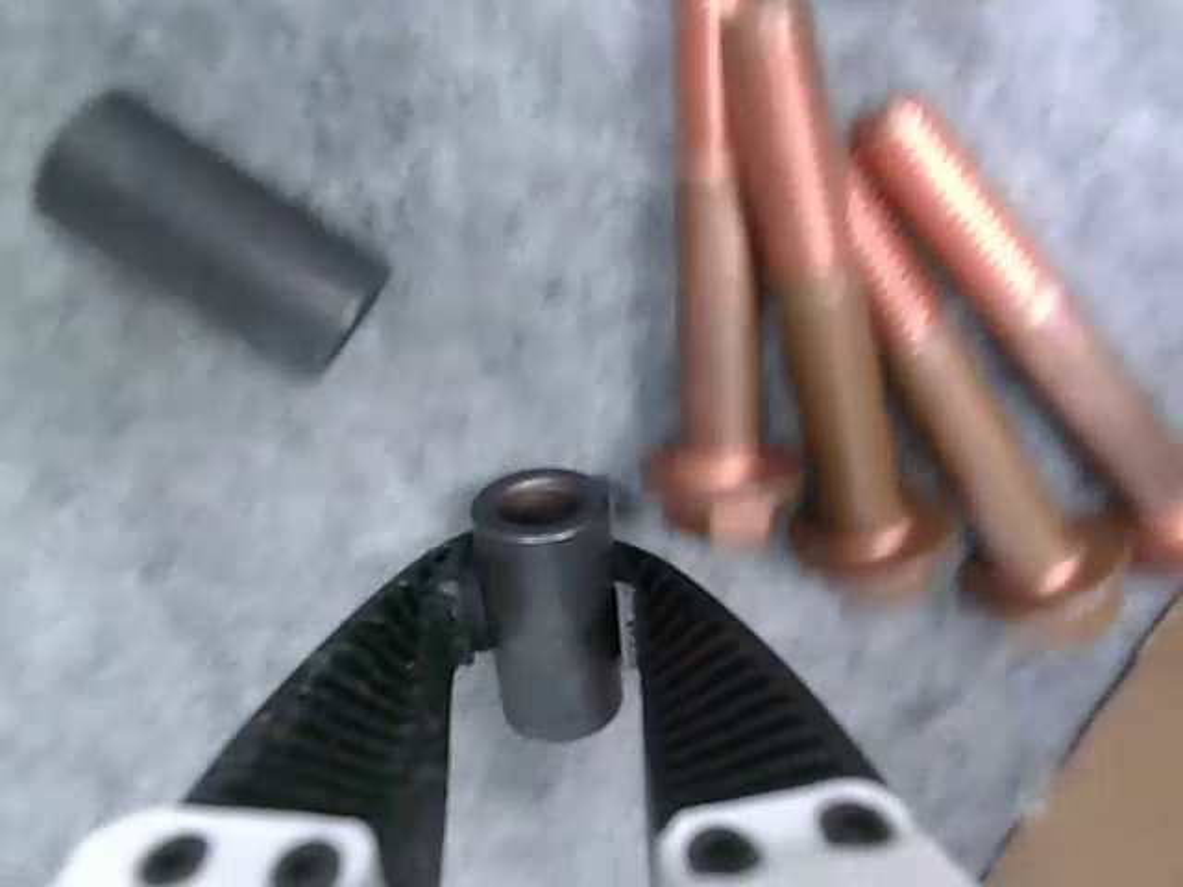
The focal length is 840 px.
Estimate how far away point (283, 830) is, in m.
0.075
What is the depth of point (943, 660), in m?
0.145
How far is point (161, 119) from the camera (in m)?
0.092
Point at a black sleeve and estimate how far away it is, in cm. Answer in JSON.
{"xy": [548, 638], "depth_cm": 11.3}
